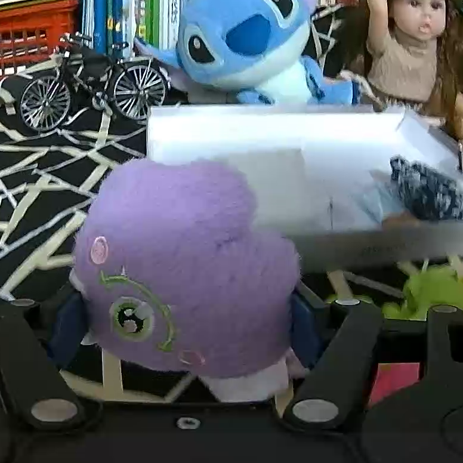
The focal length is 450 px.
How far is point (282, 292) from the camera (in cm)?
12.2
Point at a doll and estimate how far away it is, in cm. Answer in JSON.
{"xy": [420, 52], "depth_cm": 47.6}
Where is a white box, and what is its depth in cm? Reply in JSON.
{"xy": [327, 157], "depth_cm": 42.2}
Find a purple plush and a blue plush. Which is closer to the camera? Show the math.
Purple plush: at (182, 286), depth: about 12.0 cm
Blue plush: at (244, 25), depth: about 41.8 cm
Comparison: 12.0 < 41.8
Closer: purple plush
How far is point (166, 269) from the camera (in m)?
0.120
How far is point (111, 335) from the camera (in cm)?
12.5
